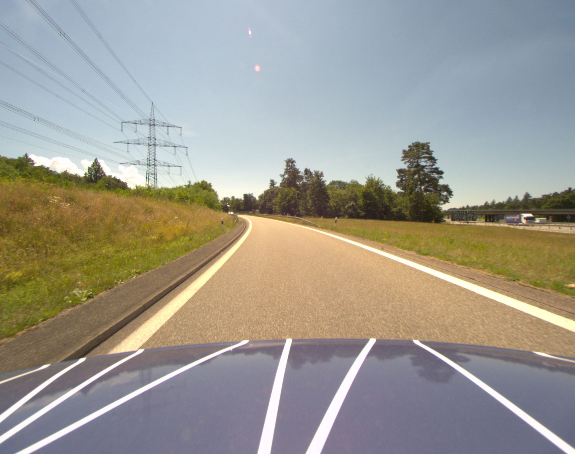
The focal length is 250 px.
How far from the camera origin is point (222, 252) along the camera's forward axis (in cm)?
1025

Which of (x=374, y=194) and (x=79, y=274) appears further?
(x=374, y=194)

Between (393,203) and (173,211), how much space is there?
5064cm

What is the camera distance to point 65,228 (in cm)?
839

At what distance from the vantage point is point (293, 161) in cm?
6441

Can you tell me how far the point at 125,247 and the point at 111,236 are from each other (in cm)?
161

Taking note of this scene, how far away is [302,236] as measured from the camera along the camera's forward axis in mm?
15693

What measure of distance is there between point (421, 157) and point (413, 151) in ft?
7.36

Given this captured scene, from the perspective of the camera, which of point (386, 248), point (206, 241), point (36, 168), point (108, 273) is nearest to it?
point (108, 273)

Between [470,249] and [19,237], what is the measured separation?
14.0 m

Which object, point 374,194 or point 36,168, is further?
point 36,168

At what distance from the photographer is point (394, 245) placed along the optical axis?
10.6 m

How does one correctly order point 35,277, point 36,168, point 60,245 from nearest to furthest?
point 35,277 < point 60,245 < point 36,168

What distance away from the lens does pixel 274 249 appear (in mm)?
10975

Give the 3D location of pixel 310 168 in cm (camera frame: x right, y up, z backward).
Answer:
(707, 1740, -7187)

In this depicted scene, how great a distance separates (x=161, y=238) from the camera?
38.5 ft

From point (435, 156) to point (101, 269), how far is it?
5636 cm

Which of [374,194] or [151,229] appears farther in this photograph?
[374,194]

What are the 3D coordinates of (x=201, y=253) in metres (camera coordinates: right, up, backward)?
(-3.30, -1.01, -9.66)

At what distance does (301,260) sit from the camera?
27.4ft

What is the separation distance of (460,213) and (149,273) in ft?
280

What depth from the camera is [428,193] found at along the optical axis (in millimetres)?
63318

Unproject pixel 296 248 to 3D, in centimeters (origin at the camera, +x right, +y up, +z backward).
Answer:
(45, -93, -1087)
